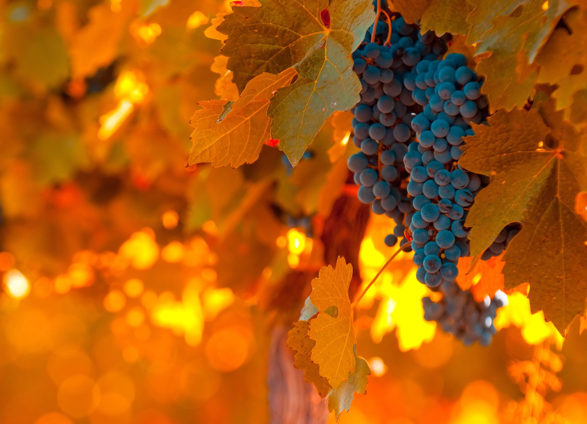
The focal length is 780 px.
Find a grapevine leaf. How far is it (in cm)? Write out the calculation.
Position in the image: (333, 323)
Edges: (335, 387), (338, 256)
Span in the image = √((338 − 335)² + (387 − 256)²) = 131 px
Physical span ≈ 8.2 cm
Distance from the camera = focal length × physical span ÷ span in the image = 780 × 8.2 ÷ 131 = 48.8 cm
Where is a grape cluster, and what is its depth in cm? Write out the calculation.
Position in the image: (387, 115)
Edges: (385, 242), (396, 16)
Span in the image = √((396 − 385)² + (242 − 16)²) = 226 px
Physical span ≈ 15.8 cm
Distance from the camera = focal length × physical span ÷ span in the image = 780 × 15.8 ÷ 226 = 54.5 cm
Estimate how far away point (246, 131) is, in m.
0.504
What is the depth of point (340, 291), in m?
0.494
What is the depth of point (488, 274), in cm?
55.0
